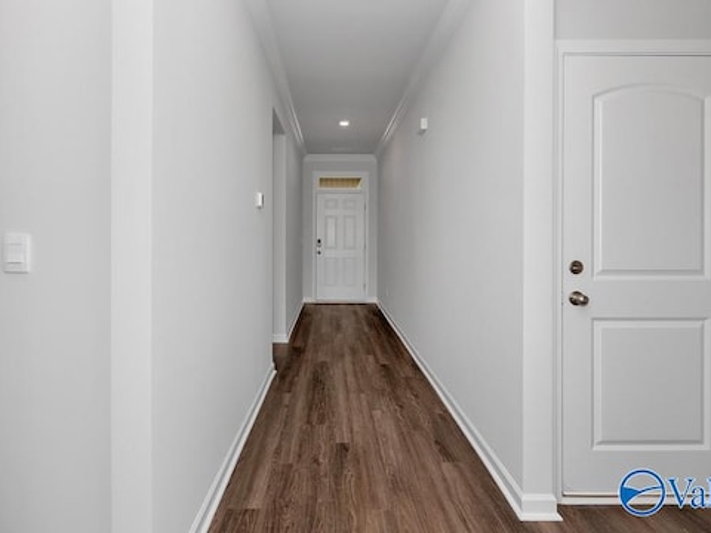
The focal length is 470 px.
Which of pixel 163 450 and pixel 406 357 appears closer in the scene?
pixel 163 450

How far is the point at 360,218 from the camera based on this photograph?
27.3 feet

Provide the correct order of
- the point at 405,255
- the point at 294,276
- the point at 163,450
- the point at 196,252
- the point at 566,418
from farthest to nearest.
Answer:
the point at 294,276 → the point at 405,255 → the point at 566,418 → the point at 196,252 → the point at 163,450

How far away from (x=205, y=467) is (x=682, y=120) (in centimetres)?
246

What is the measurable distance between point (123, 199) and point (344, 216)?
7.05 metres

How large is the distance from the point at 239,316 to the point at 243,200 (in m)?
0.66

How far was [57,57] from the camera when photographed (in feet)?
3.77

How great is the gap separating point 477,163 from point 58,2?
2046 millimetres

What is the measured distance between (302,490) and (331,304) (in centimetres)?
612

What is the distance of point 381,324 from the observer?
6.37 meters

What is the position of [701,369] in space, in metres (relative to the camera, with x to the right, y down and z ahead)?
(1.49, 0.45, 2.13)

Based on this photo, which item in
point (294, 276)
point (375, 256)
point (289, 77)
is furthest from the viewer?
point (375, 256)

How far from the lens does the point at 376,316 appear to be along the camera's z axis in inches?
279

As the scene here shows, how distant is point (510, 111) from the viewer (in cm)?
212

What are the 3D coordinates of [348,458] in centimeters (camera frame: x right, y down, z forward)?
(-4, 98, 240)

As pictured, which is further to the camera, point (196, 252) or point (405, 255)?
point (405, 255)

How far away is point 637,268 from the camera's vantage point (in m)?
2.10

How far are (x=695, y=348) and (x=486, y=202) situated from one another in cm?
110

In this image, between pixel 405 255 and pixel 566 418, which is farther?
pixel 405 255

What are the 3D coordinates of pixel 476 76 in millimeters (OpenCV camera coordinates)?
(659, -1050, 2629)

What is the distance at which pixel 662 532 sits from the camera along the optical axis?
1.89 m

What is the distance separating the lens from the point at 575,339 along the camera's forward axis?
2079mm

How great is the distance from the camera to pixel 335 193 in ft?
27.1
